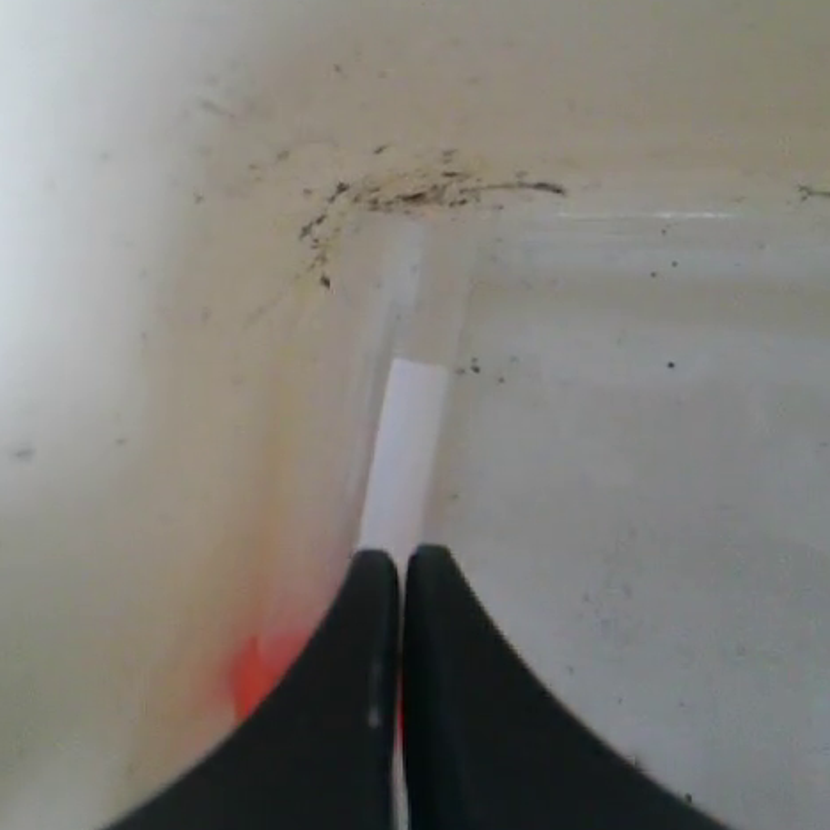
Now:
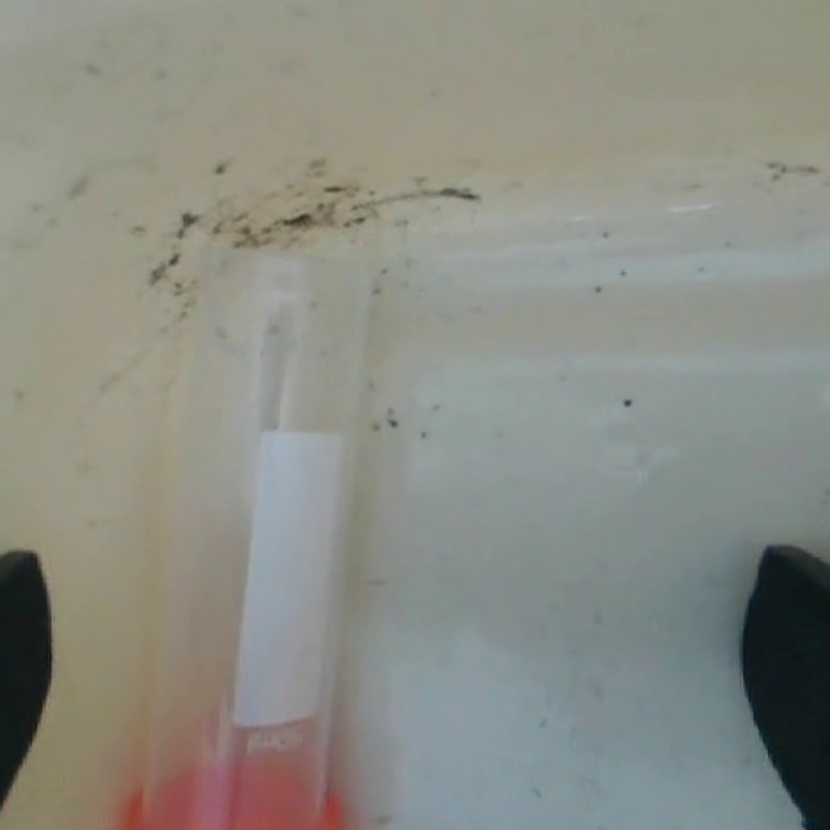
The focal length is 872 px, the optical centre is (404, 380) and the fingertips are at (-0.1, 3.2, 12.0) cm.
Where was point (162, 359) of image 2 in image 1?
[292, 300]
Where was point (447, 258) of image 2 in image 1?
[530, 239]
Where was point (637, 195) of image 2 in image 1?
[692, 203]
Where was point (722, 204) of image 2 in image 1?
[759, 215]
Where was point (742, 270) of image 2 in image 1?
[769, 267]
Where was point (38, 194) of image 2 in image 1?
[258, 156]
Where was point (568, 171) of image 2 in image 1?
[639, 179]
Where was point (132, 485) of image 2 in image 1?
[264, 400]
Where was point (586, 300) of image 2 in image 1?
[643, 283]
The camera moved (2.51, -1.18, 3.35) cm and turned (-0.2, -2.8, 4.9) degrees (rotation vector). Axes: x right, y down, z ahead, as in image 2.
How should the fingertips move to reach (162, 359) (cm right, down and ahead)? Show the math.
Match in image 1: (292, 300)
Lens distortion: small
Without the rotation = (292, 300) rotated by (0.2, 2.8, -4.9) degrees = (328, 305)
Disparity in x = 328 − 162 = 166 px
Pixels from centre = 328 − 404 = -76 px
Depth = (focal length × move right − pixels from centre × move ahead) / disparity = (872 × 2.51 − (-76) × 3.35) / 166 = (2188.72 − (-254.6)) / 166 = 2443.32 / 166 = 14.7 cm
Right of the camera = (x − centre x) × depth / focal length = (162 − 404) × 14.7 / 872 = -4.1 cm
Down from the camera = (y − centre y) × depth / focal length = (359 − 380) × 14.7 / 872 = -0.4 cm
From the fingertips = (right, down, depth) − fingertips = (-4.1, -0.4, 14.7) − (-0.1, 3.2, 12.0) = (-4.0, -3.6, 2.7) cm
Between the fingers? no
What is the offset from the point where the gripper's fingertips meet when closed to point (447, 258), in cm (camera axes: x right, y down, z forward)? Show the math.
Match in image 1: (530, 239)
Lens distortion: small
Without the rotation = (530, 239) rotated by (0.2, 2.8, -4.9) degrees = (561, 223)
Disparity in x = 561 − 447 = 114 px
Pixels from centre = 561 − 404 = 157 px
Depth = (focal length × move right − pixels from centre × move ahead) / disparity = (872 × 2.51 − 157 × 3.35) / 114 = (2188.72 − 525.95) / 114 = 1662.77 / 114 = 14.6 cm
Right of the camera = (x − centre x) × depth / focal length = (447 − 404) × 14.6 / 872 = 0.7 cm
Down from the camera = (y − centre y) × depth / focal length = (258 − 380) × 14.6 / 872 = -2.0 cm
From the fingertips = (right, down, depth) − fingertips = (0.7, -2.0, 14.6) − (-0.1, 3.2, 12.0) = (0.8, -5.2, 2.6) cm
Between the fingers? no
